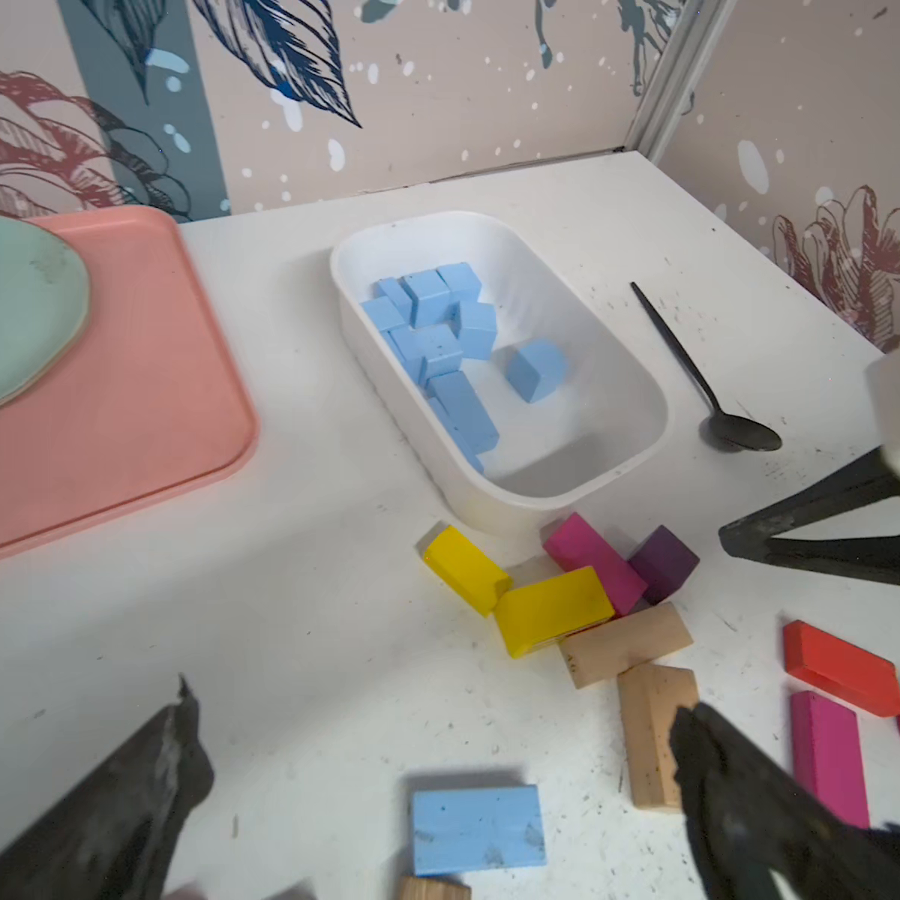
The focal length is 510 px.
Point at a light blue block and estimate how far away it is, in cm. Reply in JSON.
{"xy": [472, 829], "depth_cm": 22.7}
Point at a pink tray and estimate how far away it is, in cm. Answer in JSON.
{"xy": [133, 426], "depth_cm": 32.3}
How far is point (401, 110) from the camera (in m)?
0.518
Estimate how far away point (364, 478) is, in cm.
33.6
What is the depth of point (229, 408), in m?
0.343
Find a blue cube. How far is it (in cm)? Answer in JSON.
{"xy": [453, 388], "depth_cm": 36.9}
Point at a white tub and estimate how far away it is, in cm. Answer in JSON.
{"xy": [583, 436], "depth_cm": 38.6}
